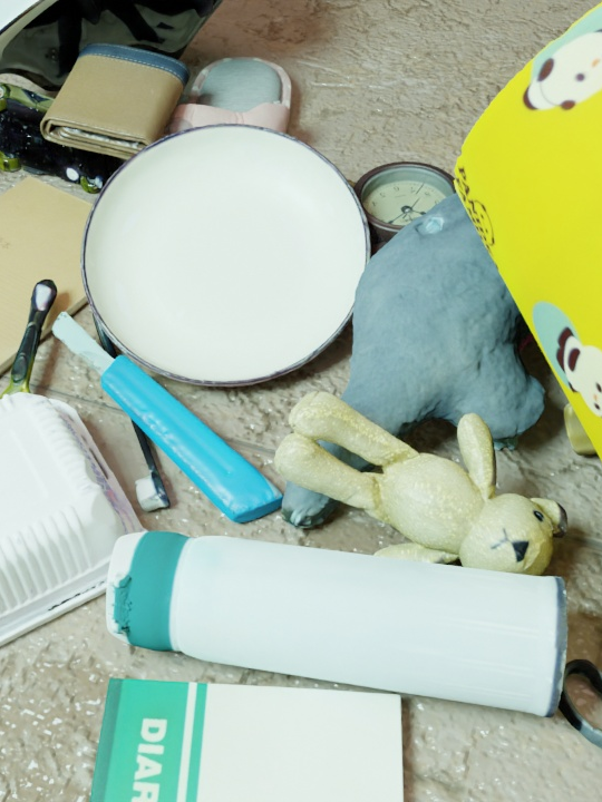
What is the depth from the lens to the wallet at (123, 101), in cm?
77.5
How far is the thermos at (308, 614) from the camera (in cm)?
51.8
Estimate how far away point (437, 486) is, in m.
0.51
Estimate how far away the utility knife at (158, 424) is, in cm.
63.8
